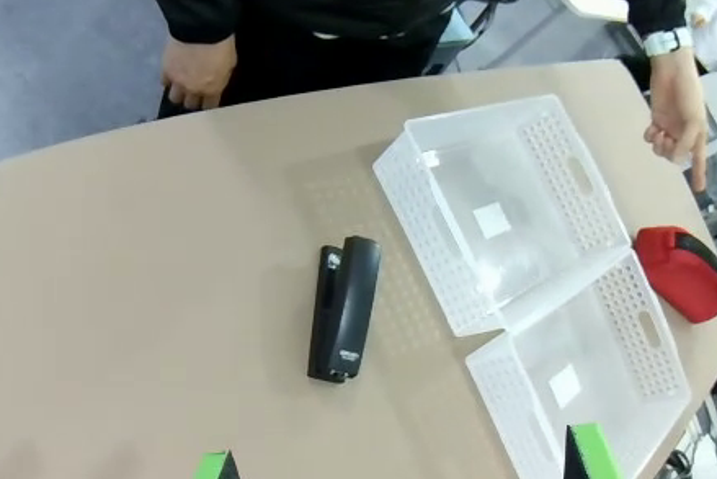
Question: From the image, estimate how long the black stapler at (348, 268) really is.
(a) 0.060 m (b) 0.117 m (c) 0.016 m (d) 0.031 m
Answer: b

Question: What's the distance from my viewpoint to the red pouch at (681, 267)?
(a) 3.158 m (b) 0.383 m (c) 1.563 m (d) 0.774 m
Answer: d

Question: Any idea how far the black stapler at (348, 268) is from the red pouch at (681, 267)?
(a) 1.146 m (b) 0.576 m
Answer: b

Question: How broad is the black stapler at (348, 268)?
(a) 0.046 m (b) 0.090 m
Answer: a

